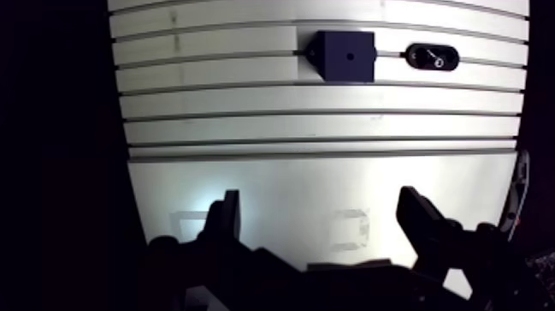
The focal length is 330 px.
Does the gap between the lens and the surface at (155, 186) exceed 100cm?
no
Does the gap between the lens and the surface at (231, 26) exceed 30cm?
yes
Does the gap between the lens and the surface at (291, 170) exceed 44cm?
yes
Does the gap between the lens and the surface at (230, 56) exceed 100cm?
no
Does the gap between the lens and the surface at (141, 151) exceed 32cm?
yes
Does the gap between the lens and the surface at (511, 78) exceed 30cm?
yes
